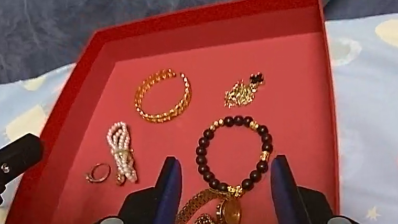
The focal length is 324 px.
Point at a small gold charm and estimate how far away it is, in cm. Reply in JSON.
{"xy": [243, 89], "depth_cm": 27.5}
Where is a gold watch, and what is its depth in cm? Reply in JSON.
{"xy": [210, 219], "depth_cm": 20.4}
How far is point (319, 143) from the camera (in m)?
0.220
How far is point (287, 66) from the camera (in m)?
0.278
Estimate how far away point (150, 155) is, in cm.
26.1
